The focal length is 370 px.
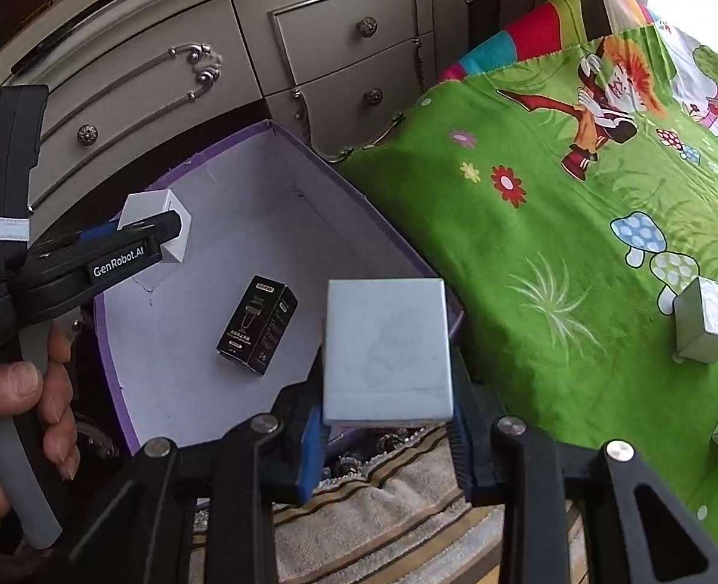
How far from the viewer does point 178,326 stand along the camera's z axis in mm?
378

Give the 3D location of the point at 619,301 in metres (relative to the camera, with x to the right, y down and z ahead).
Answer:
(0.174, 0.010, 0.201)

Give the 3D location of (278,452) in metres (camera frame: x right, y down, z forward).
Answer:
(-0.019, 0.037, 0.077)

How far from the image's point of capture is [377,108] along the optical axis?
19.40 inches

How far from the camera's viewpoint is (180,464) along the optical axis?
0.230ft

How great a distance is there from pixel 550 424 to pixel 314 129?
451 mm

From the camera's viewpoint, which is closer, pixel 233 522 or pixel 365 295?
pixel 233 522

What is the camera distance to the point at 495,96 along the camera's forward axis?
0.282 m

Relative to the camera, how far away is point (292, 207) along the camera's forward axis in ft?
1.433

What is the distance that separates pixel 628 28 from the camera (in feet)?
0.879

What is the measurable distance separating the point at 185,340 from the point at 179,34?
340 millimetres

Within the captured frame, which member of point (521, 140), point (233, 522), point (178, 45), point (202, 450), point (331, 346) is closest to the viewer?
point (233, 522)

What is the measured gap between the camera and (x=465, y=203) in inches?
9.22

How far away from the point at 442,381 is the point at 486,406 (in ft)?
0.043

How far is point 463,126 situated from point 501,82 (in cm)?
9.0

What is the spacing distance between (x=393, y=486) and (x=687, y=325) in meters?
0.206

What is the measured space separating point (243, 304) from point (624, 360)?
31.5cm

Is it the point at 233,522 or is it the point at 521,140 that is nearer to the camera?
the point at 233,522

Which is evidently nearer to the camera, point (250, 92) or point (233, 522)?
point (233, 522)

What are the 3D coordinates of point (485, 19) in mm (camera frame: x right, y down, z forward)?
(191, -425, 433)

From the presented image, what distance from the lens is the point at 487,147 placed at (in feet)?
0.830

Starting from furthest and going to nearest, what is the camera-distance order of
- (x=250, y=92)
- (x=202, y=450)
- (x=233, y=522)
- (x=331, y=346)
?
(x=250, y=92), (x=331, y=346), (x=202, y=450), (x=233, y=522)

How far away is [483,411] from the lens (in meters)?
0.084
